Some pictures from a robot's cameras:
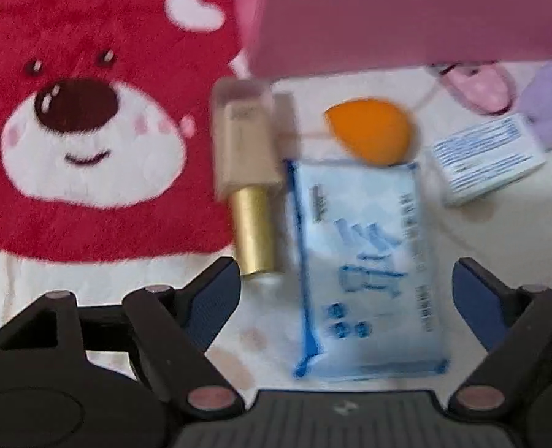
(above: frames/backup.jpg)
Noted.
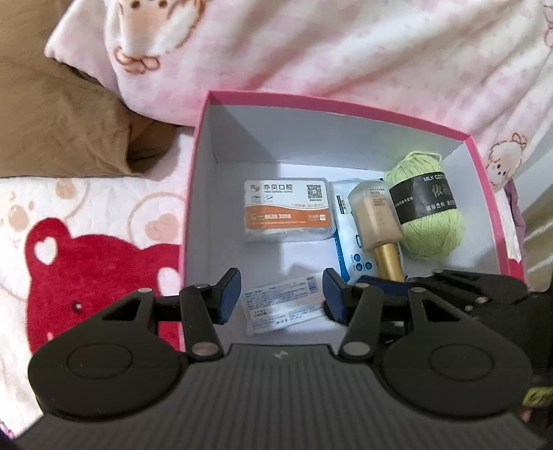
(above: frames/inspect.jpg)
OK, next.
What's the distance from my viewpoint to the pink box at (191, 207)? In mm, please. around 155 mm
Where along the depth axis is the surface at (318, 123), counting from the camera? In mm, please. around 224 mm
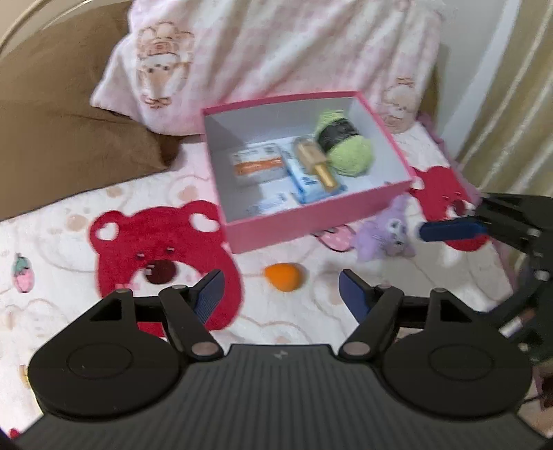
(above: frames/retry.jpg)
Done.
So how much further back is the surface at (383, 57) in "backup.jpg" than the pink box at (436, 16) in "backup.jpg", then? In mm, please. around 41 mm
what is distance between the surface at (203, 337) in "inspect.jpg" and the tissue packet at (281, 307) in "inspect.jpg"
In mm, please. around 161 mm
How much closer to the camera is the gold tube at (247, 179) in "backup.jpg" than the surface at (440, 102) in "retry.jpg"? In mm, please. 561 mm
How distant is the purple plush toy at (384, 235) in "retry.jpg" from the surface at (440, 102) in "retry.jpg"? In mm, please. around 788 mm
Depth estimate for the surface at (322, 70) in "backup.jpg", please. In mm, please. around 279 mm
